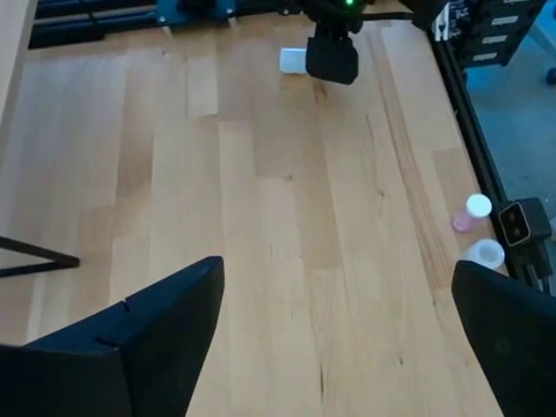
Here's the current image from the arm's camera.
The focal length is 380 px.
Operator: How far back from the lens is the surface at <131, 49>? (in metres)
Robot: 0.617 meters.
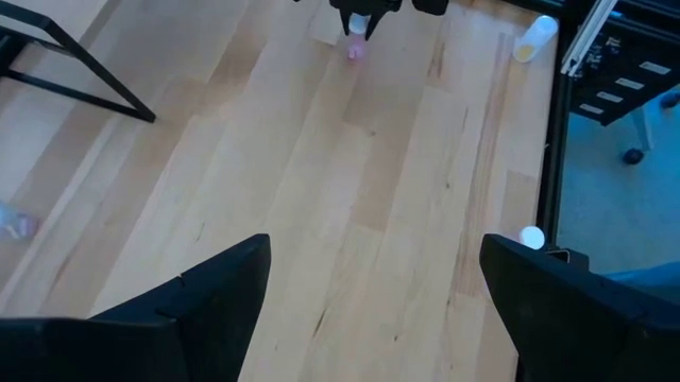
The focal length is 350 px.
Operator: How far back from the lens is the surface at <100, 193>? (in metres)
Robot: 0.403 meters.
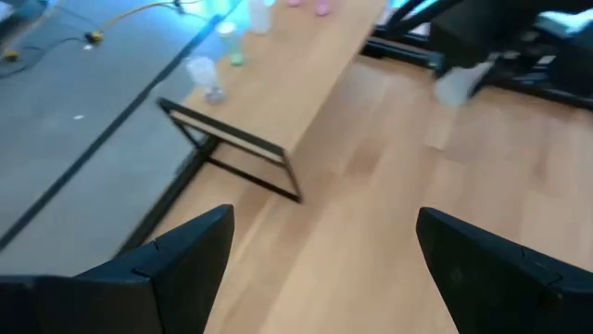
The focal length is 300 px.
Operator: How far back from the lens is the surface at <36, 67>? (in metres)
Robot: 2.158 meters.
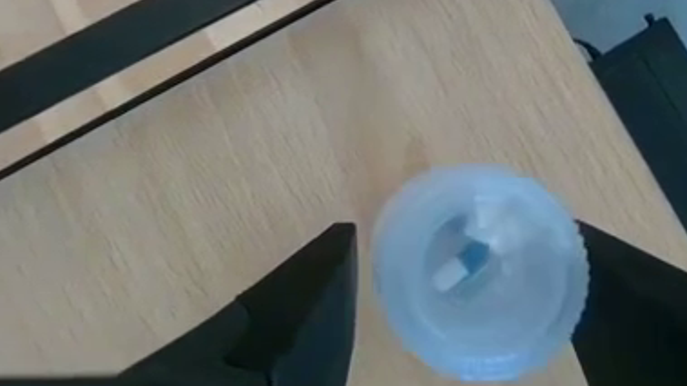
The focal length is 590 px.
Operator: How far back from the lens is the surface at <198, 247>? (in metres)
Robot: 0.148 meters.
